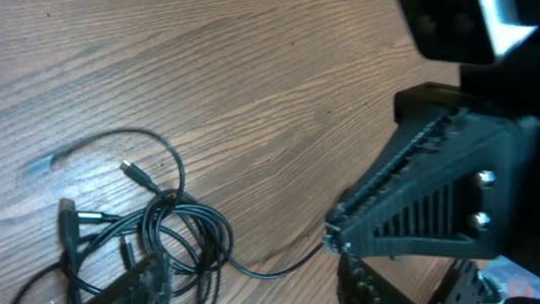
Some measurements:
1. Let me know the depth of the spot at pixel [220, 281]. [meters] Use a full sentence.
The depth of the spot at pixel [220, 281] is 0.33 meters.
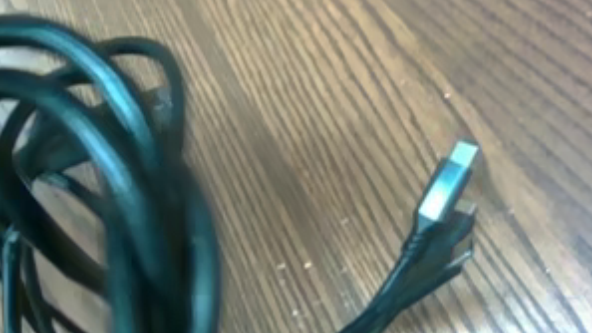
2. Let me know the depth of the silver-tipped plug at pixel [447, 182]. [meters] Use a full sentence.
The depth of the silver-tipped plug at pixel [447, 182] is 0.24 meters.
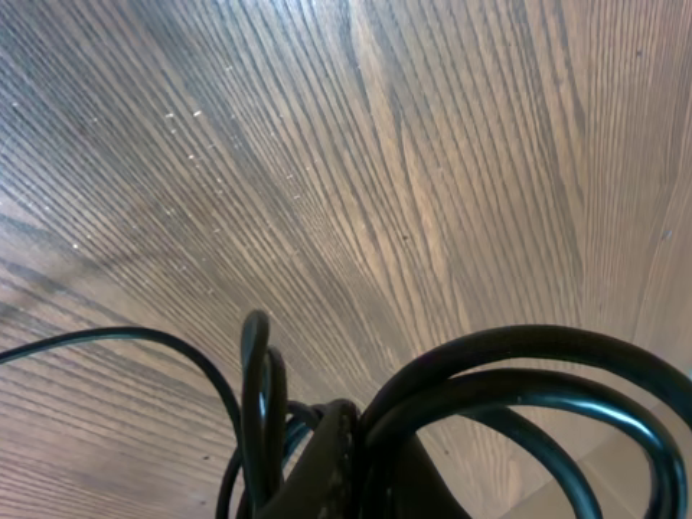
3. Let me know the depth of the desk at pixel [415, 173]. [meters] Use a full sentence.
The depth of the desk at pixel [415, 173] is 0.27 meters.
